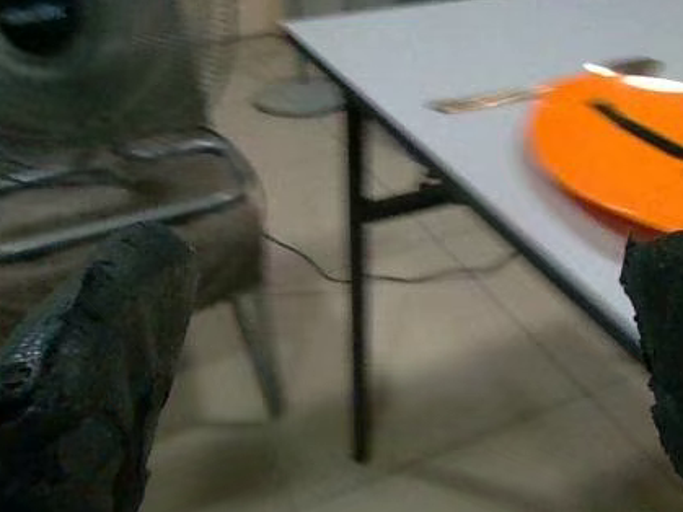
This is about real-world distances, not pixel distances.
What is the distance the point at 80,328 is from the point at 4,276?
0.825 m

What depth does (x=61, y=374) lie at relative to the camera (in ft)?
0.213

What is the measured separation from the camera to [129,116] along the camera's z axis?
0.819m

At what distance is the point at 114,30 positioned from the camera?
0.753 meters

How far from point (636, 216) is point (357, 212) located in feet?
1.416

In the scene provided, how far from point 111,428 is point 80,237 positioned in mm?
827

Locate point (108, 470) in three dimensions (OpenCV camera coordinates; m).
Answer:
(-0.024, 0.022, 0.071)

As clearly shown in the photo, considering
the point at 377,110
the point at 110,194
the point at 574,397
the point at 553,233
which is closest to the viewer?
the point at 553,233

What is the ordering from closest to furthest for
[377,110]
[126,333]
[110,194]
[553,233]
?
[126,333] < [553,233] < [377,110] < [110,194]

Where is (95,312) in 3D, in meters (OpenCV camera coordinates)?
(-0.026, 0.006, 0.072)

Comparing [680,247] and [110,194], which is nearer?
[680,247]

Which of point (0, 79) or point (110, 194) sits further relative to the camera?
point (110, 194)

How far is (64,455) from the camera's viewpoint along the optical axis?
0.212 ft

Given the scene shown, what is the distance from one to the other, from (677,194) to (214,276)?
632 millimetres

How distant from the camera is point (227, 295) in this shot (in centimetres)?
90.4

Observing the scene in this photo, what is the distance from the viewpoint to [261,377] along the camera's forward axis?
1.073 meters

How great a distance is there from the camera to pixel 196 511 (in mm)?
990

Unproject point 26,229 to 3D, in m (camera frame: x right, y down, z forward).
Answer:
(-0.410, -0.036, 0.873)

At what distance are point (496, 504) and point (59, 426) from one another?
0.977m

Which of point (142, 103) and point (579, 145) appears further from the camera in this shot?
point (142, 103)

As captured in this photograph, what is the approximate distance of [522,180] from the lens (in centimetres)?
37.9

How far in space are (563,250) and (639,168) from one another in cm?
9.9

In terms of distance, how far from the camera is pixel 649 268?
0.292 ft
